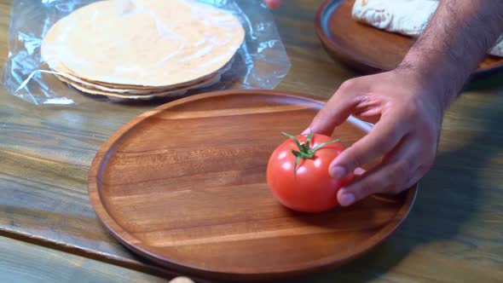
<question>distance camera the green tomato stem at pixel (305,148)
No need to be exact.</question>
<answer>0.75m or so.</answer>
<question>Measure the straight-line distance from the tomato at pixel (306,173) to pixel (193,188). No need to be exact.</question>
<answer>0.12m</answer>
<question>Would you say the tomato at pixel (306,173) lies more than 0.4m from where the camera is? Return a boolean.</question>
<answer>true</answer>
